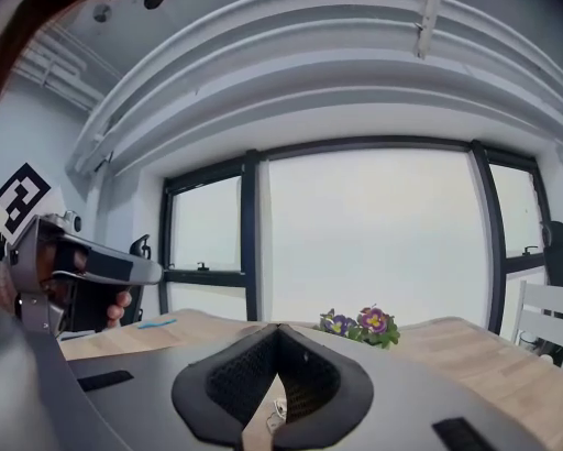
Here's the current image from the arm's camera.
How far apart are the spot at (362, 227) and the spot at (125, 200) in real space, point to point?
Around 192.1 cm
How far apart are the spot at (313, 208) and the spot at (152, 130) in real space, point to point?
Around 140.5 cm
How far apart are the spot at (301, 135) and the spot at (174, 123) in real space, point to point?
Around 95.9 cm
